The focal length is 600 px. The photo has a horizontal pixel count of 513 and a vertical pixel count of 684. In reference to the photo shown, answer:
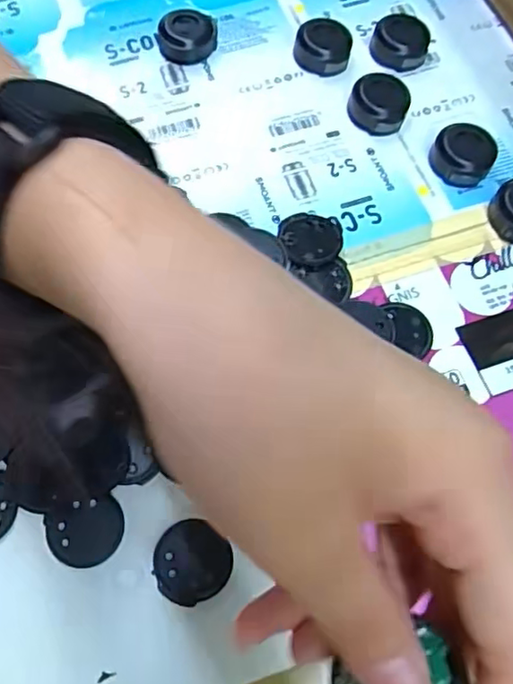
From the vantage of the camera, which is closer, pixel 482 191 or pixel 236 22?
pixel 482 191

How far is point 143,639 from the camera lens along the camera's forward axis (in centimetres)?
21.8

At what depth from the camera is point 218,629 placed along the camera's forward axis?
0.22m

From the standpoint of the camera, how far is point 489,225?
0.29 m

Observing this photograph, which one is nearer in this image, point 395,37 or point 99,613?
point 99,613

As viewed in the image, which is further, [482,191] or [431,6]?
[431,6]

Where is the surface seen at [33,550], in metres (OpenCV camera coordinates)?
(-0.085, 0.080, 0.226)

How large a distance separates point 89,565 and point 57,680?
40 millimetres

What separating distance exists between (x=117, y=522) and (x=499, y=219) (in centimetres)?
21.9

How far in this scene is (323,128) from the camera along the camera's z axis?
0.31m

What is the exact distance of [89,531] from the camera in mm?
231

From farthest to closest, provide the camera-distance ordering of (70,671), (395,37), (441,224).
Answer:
(395,37) > (441,224) > (70,671)

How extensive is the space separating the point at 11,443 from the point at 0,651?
0.08 m

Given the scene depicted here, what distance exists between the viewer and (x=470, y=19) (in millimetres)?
346

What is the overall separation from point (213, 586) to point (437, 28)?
310 millimetres

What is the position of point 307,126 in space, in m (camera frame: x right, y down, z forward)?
(0.026, -0.110, 0.313)

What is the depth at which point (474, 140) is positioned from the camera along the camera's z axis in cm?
29.9

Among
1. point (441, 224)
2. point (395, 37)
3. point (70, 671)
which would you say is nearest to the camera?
point (70, 671)

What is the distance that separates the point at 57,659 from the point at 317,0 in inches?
13.98

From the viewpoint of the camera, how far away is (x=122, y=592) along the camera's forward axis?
22.4cm

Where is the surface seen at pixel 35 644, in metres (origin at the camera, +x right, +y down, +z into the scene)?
(-0.080, 0.109, 0.213)

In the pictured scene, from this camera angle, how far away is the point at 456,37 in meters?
0.34
